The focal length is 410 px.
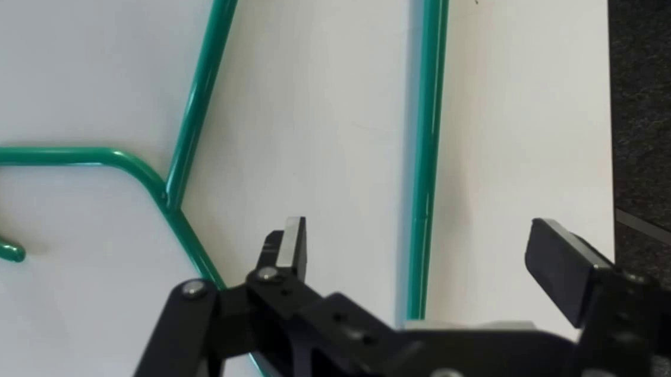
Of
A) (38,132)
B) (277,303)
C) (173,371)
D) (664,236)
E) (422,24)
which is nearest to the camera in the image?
(173,371)

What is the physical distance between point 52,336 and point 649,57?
3.471 feet

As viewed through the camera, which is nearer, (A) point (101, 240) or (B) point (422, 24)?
(B) point (422, 24)

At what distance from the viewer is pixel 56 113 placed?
185 millimetres

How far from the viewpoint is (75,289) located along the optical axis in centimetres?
22.0

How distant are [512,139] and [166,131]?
15.1cm

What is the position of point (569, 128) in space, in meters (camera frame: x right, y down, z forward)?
(0.095, -0.025, 0.166)

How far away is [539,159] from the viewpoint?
0.171 meters

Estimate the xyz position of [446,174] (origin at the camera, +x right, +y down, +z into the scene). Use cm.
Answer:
(4.8, -0.6, 17.8)

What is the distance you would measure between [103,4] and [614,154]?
102.8 cm

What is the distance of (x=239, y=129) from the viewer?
0.179 meters

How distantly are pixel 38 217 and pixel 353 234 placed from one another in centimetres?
16.0

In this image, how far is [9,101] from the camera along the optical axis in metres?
0.185

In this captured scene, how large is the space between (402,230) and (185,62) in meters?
0.120

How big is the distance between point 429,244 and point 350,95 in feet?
0.251

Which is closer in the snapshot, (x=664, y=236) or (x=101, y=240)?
(x=101, y=240)

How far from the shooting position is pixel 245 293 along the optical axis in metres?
0.114

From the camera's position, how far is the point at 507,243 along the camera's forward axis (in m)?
0.187

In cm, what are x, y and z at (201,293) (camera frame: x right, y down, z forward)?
(-3.5, 2.7, 10.7)

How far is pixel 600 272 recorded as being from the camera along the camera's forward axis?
11.2 centimetres

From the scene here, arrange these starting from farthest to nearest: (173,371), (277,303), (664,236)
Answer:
(664,236), (277,303), (173,371)

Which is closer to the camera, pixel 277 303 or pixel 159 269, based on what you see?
pixel 277 303

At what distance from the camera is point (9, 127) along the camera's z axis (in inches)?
7.46
